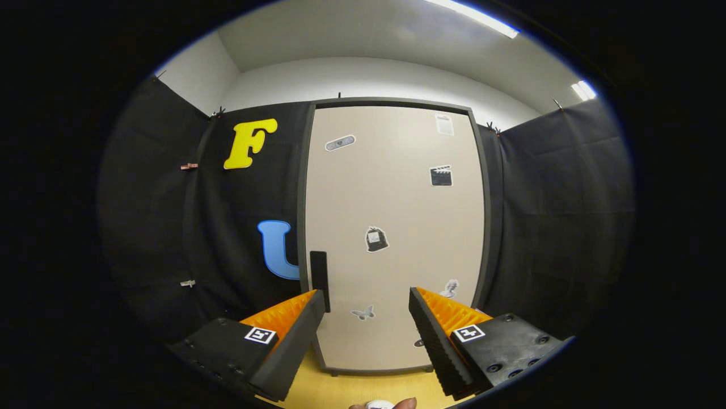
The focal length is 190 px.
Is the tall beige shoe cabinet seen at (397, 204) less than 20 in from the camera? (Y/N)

Y

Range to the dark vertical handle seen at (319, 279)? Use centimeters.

around 32.4 cm

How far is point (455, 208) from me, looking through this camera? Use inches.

around 12.8 in

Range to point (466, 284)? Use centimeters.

around 32.5 cm

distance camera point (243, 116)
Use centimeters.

around 68.8 cm

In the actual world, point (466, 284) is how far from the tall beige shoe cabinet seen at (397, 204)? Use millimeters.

around 245 mm

